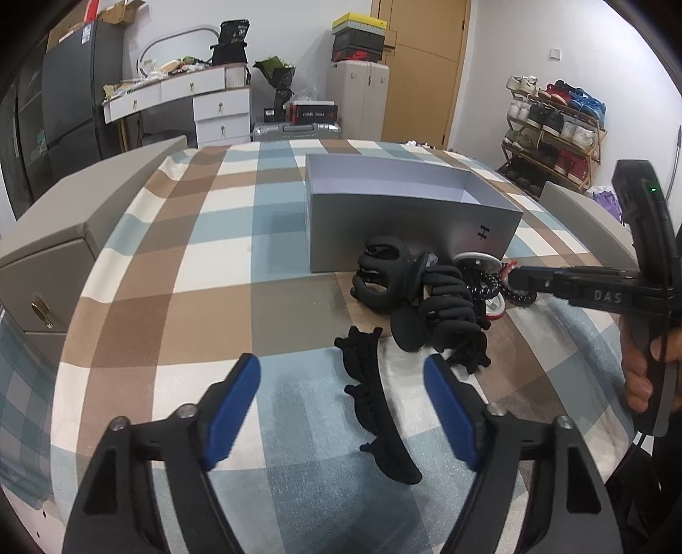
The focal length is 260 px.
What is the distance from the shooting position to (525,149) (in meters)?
1.129

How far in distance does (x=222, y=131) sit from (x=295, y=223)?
1.455 m

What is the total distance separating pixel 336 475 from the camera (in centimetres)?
9.8

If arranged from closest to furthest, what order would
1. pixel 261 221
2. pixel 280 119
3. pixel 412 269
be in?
pixel 412 269 < pixel 261 221 < pixel 280 119

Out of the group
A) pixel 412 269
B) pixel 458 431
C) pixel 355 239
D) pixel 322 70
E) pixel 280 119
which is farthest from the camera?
pixel 322 70

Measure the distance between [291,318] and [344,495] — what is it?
0.108 meters

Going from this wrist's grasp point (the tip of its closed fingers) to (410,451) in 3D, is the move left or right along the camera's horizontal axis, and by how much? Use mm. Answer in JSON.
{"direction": "right", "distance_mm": 34}

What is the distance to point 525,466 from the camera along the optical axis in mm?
95

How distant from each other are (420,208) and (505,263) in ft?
0.393

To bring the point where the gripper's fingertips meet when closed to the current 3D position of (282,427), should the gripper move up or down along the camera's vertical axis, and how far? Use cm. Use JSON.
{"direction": "down", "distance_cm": 3.2}

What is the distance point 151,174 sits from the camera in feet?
0.914

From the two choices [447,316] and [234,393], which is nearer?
[234,393]

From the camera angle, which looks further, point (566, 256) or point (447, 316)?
point (566, 256)

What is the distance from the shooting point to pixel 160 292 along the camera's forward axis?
0.165 metres

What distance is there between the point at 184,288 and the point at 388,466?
176 millimetres

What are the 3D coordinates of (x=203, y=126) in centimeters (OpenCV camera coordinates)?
(-80.2, -95.6, 114.4)

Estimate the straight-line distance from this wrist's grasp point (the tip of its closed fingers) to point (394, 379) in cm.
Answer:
3.3

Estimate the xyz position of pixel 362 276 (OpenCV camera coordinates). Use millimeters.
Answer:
(13, -9, 166)

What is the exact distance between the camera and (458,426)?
0.070 metres

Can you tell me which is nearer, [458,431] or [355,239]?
[458,431]

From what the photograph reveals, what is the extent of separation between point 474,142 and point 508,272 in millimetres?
2284

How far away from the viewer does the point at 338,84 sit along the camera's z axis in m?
1.247

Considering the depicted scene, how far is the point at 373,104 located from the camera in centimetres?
128.2

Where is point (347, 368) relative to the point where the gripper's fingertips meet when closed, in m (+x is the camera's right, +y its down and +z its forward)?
(0.004, 0.007, 0.007)

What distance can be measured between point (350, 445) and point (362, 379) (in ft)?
0.117

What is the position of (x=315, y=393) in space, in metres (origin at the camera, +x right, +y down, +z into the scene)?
(-0.013, 0.053, 0.128)

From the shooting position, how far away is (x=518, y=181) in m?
1.267
